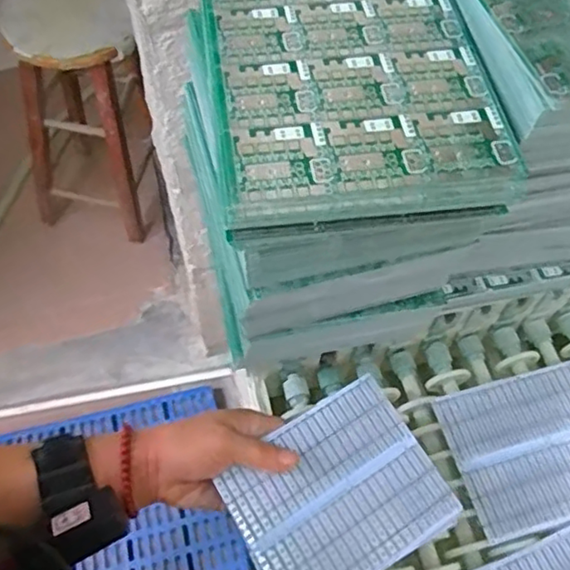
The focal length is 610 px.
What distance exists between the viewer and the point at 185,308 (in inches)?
59.99

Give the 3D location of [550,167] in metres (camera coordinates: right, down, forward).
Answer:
(0.142, -0.063, 0.327)

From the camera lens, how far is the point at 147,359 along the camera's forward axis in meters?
1.472

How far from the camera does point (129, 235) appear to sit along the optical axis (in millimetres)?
1574

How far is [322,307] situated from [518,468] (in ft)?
0.826

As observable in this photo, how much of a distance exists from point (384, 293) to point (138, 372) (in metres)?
1.167

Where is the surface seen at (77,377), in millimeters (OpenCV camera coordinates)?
(-485, 213, 1443)

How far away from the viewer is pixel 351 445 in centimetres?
47.2

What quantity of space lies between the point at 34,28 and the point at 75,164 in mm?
501

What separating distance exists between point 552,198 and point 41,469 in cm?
37.6

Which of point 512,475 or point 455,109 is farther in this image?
point 512,475

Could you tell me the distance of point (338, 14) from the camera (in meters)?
0.343

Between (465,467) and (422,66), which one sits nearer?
(422,66)

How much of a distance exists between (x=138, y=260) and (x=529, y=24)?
135.9 centimetres

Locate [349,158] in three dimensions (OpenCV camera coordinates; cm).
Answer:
(3.1, -6.1, 29.3)

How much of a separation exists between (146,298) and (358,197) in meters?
1.300

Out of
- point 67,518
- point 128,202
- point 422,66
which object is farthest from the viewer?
point 128,202

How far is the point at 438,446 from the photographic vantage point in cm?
53.4

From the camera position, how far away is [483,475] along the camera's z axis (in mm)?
518

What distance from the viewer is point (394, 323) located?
0.444m

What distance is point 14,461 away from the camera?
432 millimetres

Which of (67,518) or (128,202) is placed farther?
(128,202)

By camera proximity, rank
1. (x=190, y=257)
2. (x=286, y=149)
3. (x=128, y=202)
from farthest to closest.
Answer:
(x=128, y=202) → (x=190, y=257) → (x=286, y=149)
